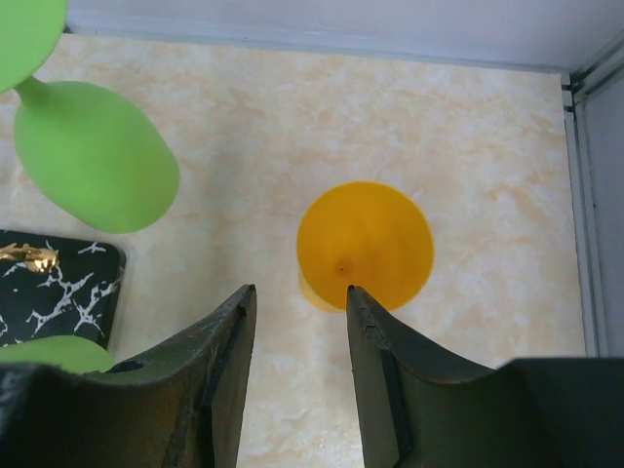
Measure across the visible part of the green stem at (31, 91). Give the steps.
Physical size ≈ 1.3 cm
Opposite edges: (21, 99), (44, 82)
Size in pixels = sqrt((44 - 21)^2 + (99 - 82)^2) = 29 px
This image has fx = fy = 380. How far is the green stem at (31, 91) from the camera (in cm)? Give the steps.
Depth = focal length * physical size / size in pixels = 380 * 1.3 / 29 = 17.0 cm
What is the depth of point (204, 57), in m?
0.436
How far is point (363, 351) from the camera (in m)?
0.102
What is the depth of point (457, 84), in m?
0.445
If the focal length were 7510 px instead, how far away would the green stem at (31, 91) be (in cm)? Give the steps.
Depth = focal length * physical size / size in pixels = 7510 * 1.3 / 29 = 336.7 cm
